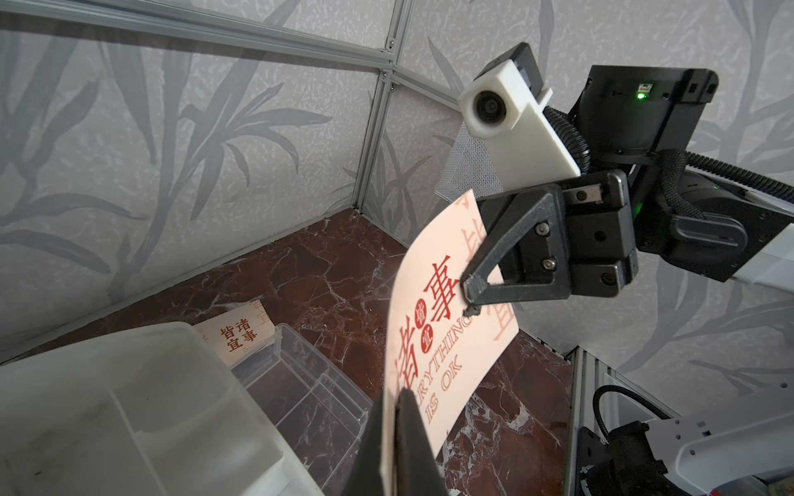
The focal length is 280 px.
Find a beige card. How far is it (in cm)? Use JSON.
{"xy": [235, 333], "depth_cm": 47.3}
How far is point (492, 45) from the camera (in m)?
0.584
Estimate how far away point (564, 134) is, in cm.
18.0
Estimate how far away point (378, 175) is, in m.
0.863
